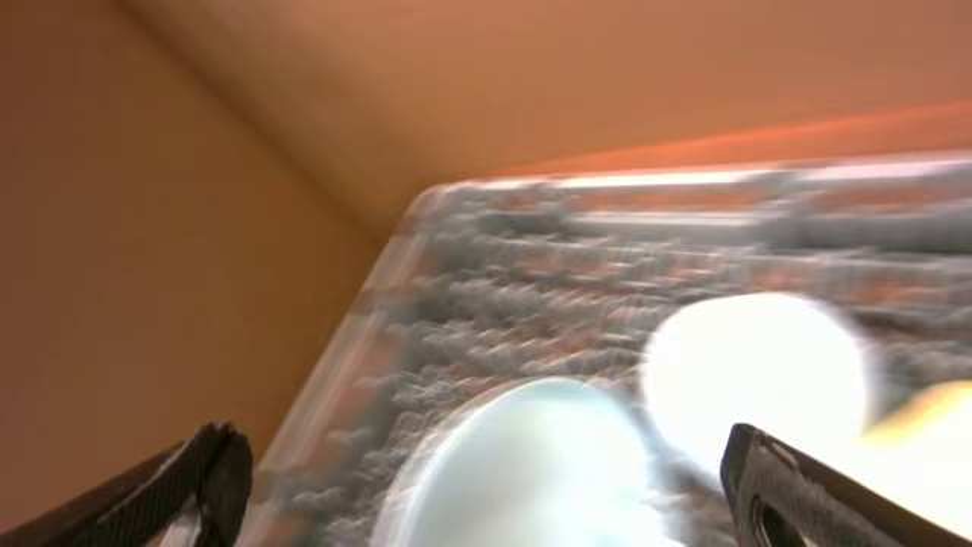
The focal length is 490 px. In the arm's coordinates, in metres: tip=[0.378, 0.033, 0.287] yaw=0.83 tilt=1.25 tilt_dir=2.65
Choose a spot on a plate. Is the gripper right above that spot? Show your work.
Plate: at (517, 471)
Spot straight below the gripper: below the image
Error right in the image ≈ -0.089 m
Error up in the image ≈ 0.058 m
Image right, in the arm's axes = (cos(yaw), sin(yaw)) = (cos(0.83), sin(0.83)) = (0.675, 0.738)
Image up, in the arm's axes = (-sin(yaw), cos(yaw)) = (-0.738, 0.675)
Move = error right × image right + error up × image up = -0.089 × (0.675, 0.738) + 0.058 × (-0.738, 0.675) = (-0.103, -0.027) m
New position = tip + move = (0.378, 0.033) + (-0.103, -0.027) = (0.275, 0.006) m
Length of the move = √((-0.103)² + (-0.027)²) = 0.106 m
Lined up (within 0.02 m)? 0.106 ≥ 0.02, so no
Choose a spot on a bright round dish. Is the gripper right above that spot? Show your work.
Bright round dish: at (760, 379)
Spot straight below the gripper: below the image
Error right in the image ≈ 0.037 m
Error up in the image ≈ 0.093 m
Image right, in the arm's axes = (cos(yaw), sin(yaw)) = (cos(0.83), sin(0.83)) = (0.675, 0.738)
Image up, in the arm's axes = (-sin(yaw), cos(yaw)) = (-0.738, 0.675)
Move = error right × image right + error up × image up = 0.037 × (0.675, 0.738) + 0.093 × (-0.738, 0.675) = (-0.044, 0.090) m
New position = tip + move = (0.378, 0.033) + (-0.044, 0.090) = (0.334, 0.123) m
Length of the move = √((-0.044)² + 0.090²) = 0.100 m
Lined up (within 0.02 m)? 0.100 ≥ 0.02, so no
